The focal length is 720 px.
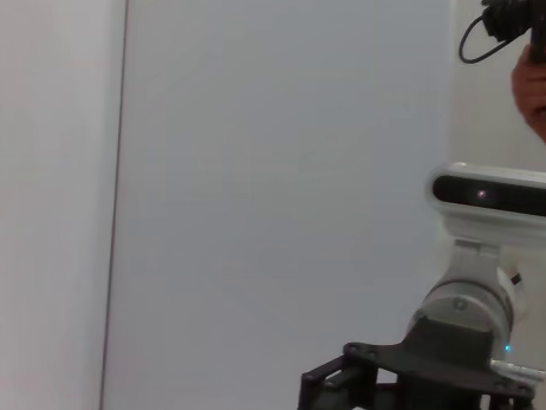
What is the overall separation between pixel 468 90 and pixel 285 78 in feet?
1.756

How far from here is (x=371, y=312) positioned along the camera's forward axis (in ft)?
2.654

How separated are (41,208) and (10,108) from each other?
0.110 m

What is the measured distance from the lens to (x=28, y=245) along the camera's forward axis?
2.390 ft

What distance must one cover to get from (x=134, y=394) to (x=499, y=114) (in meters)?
0.771

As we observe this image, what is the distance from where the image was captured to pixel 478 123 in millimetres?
1250

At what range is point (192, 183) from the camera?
86.9 centimetres

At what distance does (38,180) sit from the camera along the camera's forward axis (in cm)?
74.2

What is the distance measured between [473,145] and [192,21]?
0.598 meters

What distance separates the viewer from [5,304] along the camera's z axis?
69.4cm

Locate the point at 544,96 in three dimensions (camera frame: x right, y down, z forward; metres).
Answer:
(0.311, -0.125, 0.823)

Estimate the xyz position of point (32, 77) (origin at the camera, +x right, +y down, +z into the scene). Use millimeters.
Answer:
(-239, -127, 728)

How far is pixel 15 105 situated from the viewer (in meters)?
0.704

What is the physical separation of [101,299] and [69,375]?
3.89 inches

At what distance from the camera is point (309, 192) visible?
2.720 ft

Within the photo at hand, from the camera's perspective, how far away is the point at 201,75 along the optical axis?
0.869 m

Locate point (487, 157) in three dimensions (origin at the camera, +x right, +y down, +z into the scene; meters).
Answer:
(0.373, -0.082, 1.248)

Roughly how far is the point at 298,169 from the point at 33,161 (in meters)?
0.287
